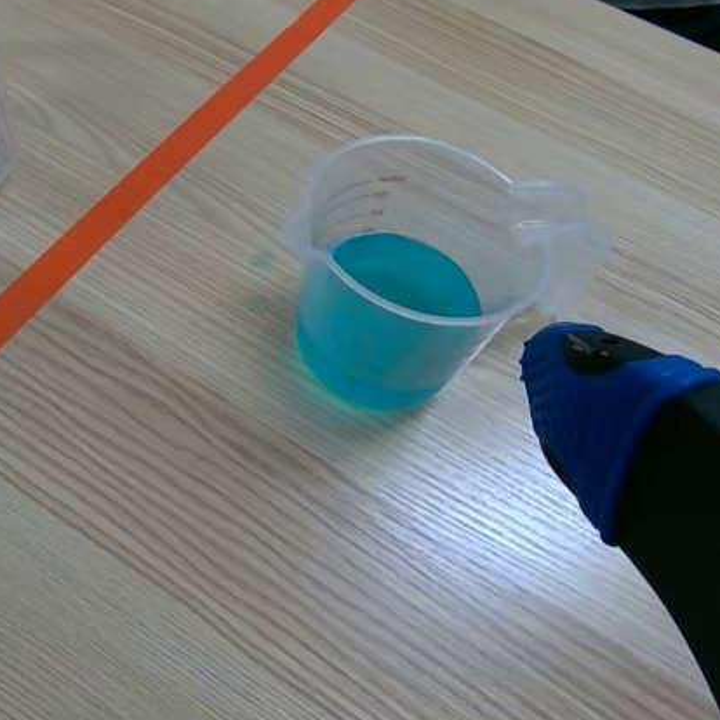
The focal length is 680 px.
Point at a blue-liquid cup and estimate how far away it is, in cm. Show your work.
Position in the image: (421, 246)
Edge pixels: (298, 330), (521, 182)
Size in pixels = √((521 - 298)² + (330 - 182)²) = 268 px
Actual size ≈ 11.0 cm
Depth = focal length × actual size / size in pixels = 680 × 11.0 / 268 = 27.9 cm
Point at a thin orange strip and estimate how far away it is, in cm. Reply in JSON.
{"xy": [14, 306], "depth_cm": 31.4}
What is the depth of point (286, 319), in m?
0.325
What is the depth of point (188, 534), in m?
0.273
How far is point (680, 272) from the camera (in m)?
0.363
